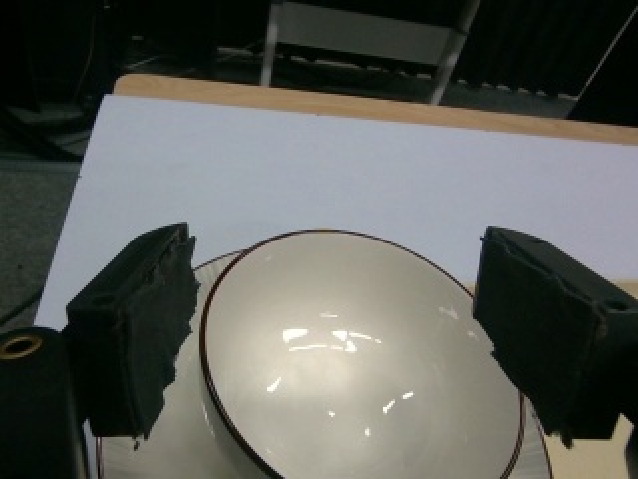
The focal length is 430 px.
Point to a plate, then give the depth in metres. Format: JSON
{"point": [170, 440], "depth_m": 0.177}
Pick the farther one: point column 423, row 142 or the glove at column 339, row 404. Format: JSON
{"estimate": null}
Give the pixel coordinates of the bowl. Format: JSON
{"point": [349, 350]}
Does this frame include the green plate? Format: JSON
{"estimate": false}
